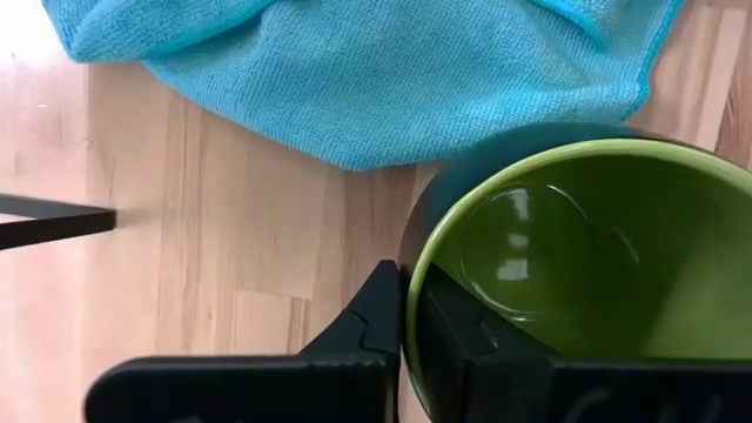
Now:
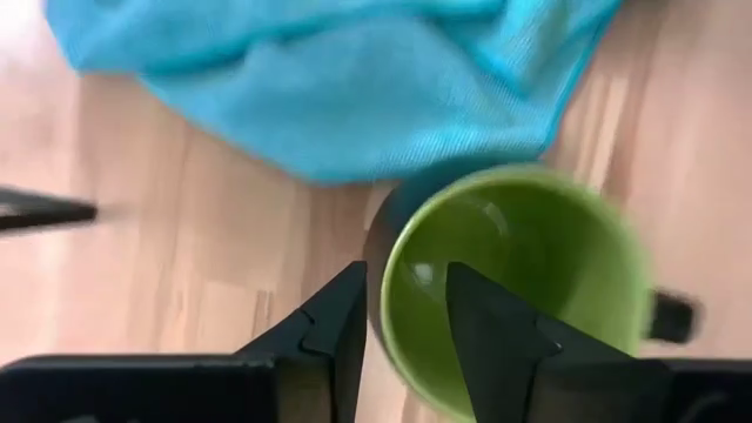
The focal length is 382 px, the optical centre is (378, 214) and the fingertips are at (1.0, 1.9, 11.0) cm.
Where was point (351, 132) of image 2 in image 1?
[388, 105]
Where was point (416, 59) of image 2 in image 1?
[463, 9]
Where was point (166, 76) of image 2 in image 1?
[171, 58]
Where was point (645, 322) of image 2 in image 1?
out of view
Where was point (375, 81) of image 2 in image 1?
[413, 41]
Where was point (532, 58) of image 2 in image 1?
out of view
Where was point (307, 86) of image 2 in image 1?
[331, 53]
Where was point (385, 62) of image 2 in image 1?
[425, 16]
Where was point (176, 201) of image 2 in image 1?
[198, 200]
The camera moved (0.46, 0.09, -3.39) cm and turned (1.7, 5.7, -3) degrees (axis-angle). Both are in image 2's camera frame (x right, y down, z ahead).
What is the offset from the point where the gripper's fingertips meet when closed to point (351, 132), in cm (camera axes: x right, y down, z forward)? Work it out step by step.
In image 1: (388, 105)
Lens distortion: small
Without the rotation = (388, 105) rotated by (-1.7, -5.7, 3) degrees = (355, 117)
Shift in y = 117 - 132 = -15 px
Pixels from centre = 117 - 214 = -97 px
Depth = (focal length · move down - pixels from centre · move ahead) / shift = (382 · 0.09 - (-97) · (-3.39)) / (-15) = (34.38 - 328.83) / (-15) = -294.45 / (-15) = 19.6 cm
Right of the camera = (x - centre x) · depth / focal length = (351 - 378) · 19.6 / 382 = -1.4 cm
Down from the camera = (y - centre y) · depth / focal length = (132 - 214) · 19.6 / 382 = -4.2 cm
Offset = (right, down, depth) - fingertips = (-1.4, -4.2, 19.6) - (1.0, 1.9, 11.0) = (-2.4, -6.1, 8.6) cm
Is that point where the fingertips would close? no
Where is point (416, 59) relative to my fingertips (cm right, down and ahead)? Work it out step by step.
In image 1: (463, 9)
Lens distortion: small
Without the rotation = (463, 9) rotated by (-1.7, -5.7, 3) degrees = (433, 30)
Shift in y = 30 - 59 = -29 px
Pixels from centre = 30 - 214 = -184 px
Depth = (focal length · move down - pixels from centre · move ahead) / shift = (382 · 0.09 - (-184) · (-3.39)) / (-29) = (34.38 - 623.76) / (-29) = -589.38 / (-29) = 20.3 cm
Right of the camera = (x - centre x) · depth / focal length = (416 - 378) · 20.3 / 382 = 2.0 cm
Down from the camera = (y - centre y) · depth / focal length = (59 - 214) · 20.3 / 382 = -8.2 cm
Offset = (right, down, depth) - fingertips = (2.0, -8.2, 20.3) - (1.0, 1.9, 11.0) = (1.0, -10.1, 9.3) cm
Is that point where the fingertips would close? no
